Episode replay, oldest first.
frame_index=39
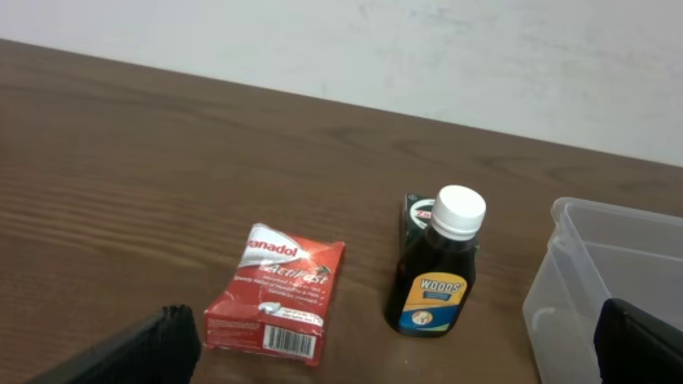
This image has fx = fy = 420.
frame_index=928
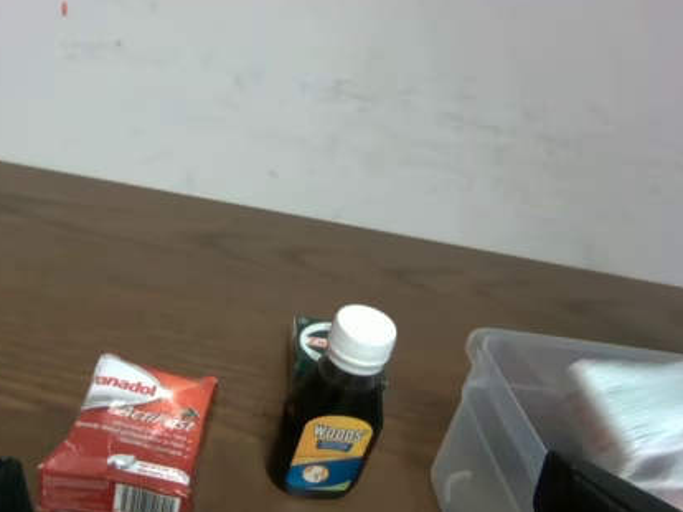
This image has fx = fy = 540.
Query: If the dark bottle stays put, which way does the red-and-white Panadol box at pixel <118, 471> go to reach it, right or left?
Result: right
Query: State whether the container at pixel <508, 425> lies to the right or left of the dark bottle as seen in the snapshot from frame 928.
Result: right
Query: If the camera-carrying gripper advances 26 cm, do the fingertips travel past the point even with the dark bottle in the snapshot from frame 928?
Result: yes
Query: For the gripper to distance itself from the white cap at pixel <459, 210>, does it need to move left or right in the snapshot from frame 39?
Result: left
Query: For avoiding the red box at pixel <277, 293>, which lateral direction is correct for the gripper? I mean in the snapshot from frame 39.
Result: right
